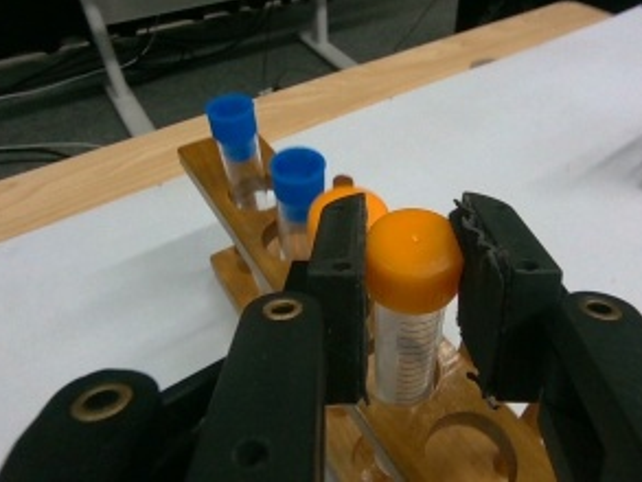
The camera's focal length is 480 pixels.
Measured end to end, the blue cap @ x=231, y=108 is approximately 0.8 inches.
The physical width of the blue cap @ x=231, y=108 comes out to 0.6 inches.
In camera coordinates, the blue cap @ x=231, y=108 has a depth of 6.3 inches.
